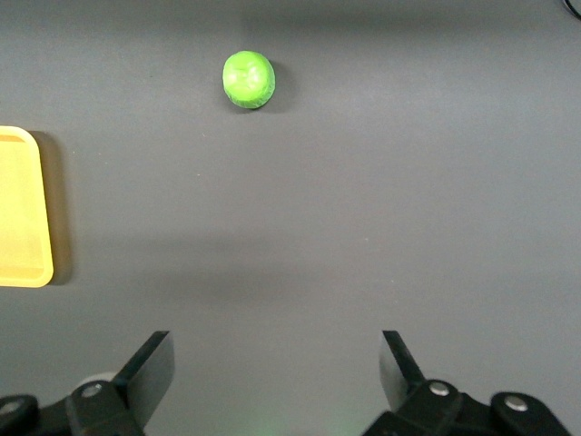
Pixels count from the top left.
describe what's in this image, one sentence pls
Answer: A view over a plain grey surface with a small round green object near the top, part of a yellow tray-like item at the left edge, and two black gripper fingers at the bottom.
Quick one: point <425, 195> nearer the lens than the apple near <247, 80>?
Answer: No
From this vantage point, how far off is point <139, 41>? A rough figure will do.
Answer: 21 inches
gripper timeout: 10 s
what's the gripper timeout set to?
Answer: 10 seconds
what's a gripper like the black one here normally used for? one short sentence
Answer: It's used to grasp and move objects.
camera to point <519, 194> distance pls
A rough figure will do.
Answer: 22 inches
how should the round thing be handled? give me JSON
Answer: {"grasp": "close the fingers evenly on both sides", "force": "gentle", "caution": "it may roll if nudged"}
